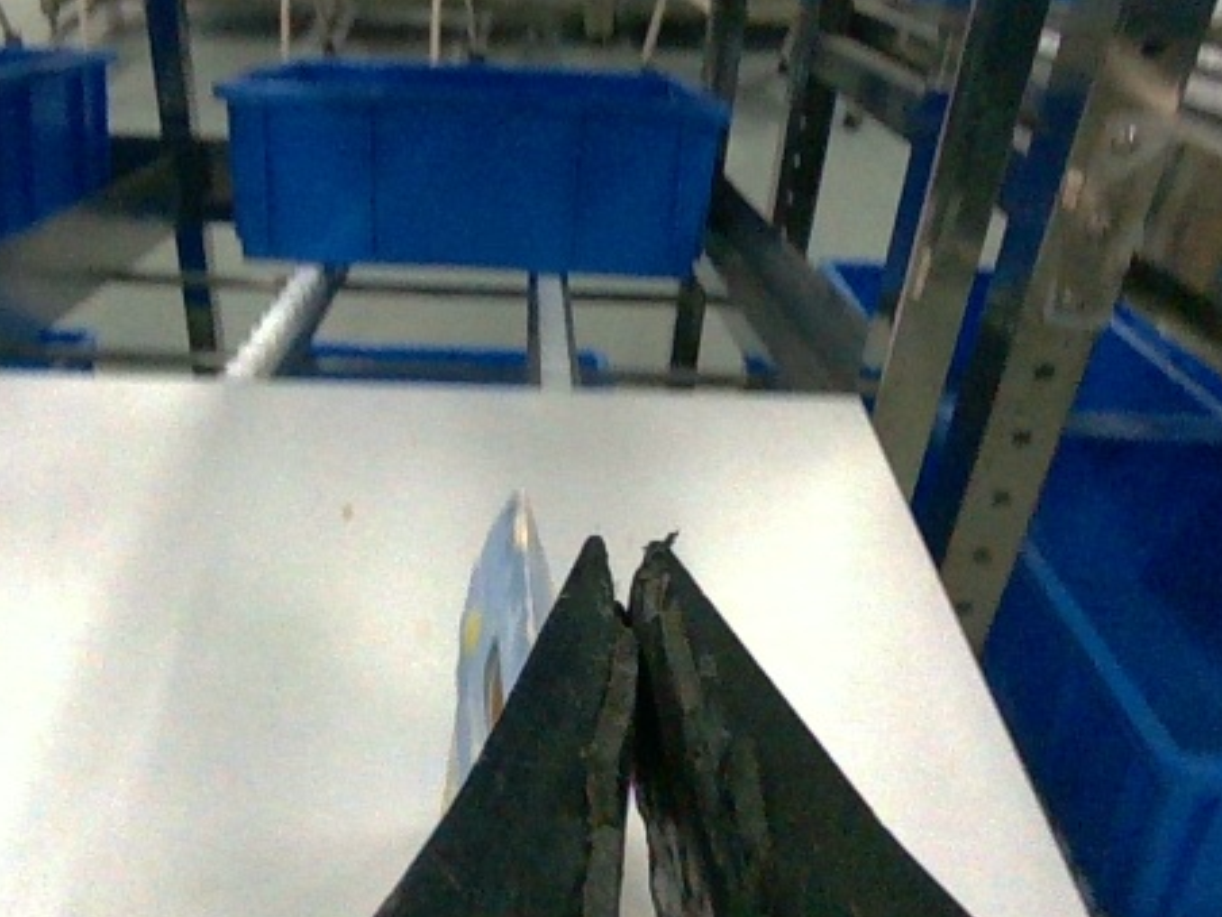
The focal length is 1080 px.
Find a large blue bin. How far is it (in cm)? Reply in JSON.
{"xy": [539, 133], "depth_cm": 99.4}
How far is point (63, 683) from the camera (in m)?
0.429
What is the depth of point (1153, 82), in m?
0.547
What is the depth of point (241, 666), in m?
0.436
